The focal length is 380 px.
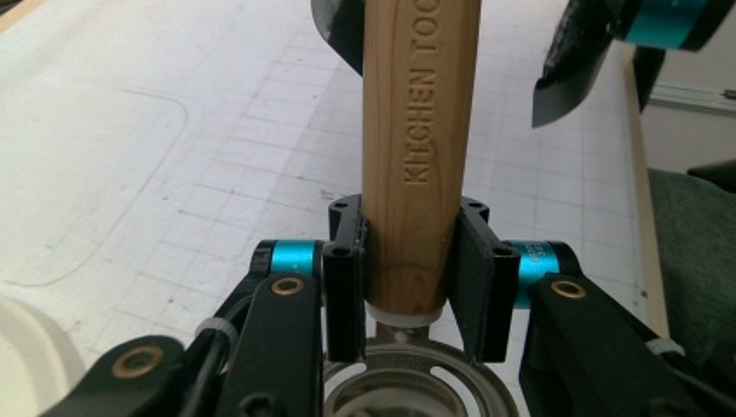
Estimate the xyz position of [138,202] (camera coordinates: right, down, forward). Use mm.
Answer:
(-134, -2, 218)

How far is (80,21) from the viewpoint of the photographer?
1.095 feet

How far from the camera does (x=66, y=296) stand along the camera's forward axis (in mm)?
188

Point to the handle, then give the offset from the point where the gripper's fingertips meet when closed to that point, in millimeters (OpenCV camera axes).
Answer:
(417, 172), offset (0, -14, -33)

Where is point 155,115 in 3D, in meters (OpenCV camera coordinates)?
(-0.147, -0.063, 0.259)

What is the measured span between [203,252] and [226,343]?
0.472ft

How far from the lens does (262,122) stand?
0.248 m

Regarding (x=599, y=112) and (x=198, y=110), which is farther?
(x=198, y=110)

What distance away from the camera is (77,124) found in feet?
0.852

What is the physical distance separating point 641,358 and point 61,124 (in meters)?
0.337

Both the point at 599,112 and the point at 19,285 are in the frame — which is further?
the point at 599,112

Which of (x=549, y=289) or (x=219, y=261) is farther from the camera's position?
(x=219, y=261)

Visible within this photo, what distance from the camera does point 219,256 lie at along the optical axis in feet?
0.640

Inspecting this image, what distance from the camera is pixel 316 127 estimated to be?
242 millimetres

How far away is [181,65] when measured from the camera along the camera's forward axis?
0.289 m

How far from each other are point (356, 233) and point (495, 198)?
0.461ft

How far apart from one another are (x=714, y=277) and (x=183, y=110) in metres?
0.375

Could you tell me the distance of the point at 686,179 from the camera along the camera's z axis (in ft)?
0.936
